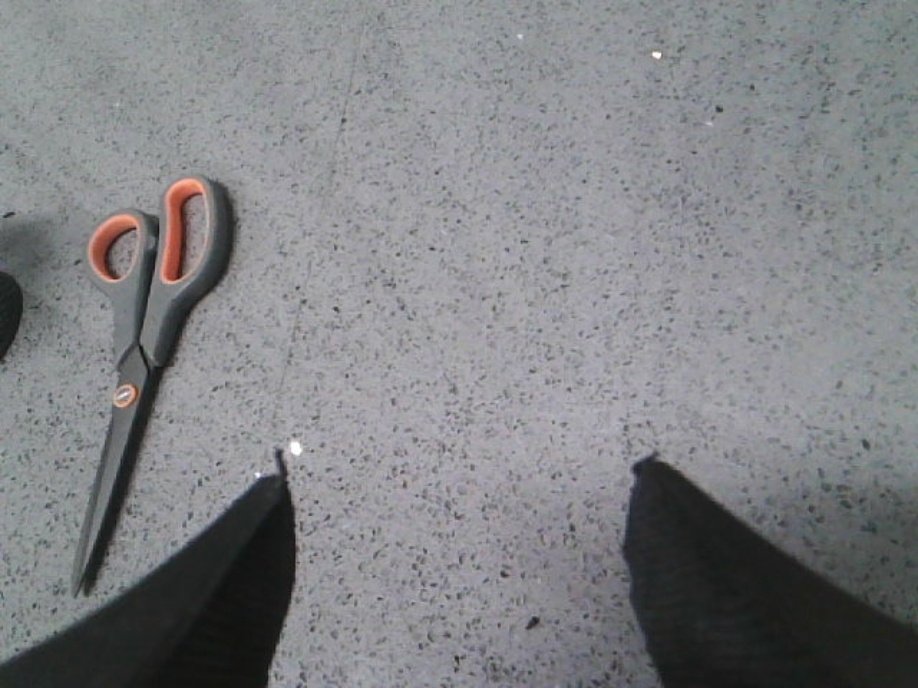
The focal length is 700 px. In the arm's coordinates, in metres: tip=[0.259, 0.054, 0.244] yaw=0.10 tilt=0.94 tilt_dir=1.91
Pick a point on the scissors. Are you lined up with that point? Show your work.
Scissors: at (154, 297)
Spot straight below the gripper: (597, 627)
Offset right in the picture ≈ -0.182 m
Offset up in the picture ≈ 0.152 m
Picture right, in the arm's axes = (cos(yaw), sin(yaw)) = (cos(0.10), sin(0.10)) = (0.995, 0.100)
Picture up, in the arm's axes = (-sin(yaw), cos(yaw)) = (-0.100, 0.995)
Move = offset right * picture right + offset up * picture up = -0.182 * (0.995, 0.100) + 0.152 * (-0.100, 0.995) = (-0.196, 0.133) m
Goal = tip + move = (0.259, 0.054) + (-0.196, 0.133) = (0.063, 0.187) m
Distance to move = sqrt((-0.196)^2 + 0.133^2) = 0.237 m
Lined up (within 0.02 m)? 0.237 >= 0.02, so no
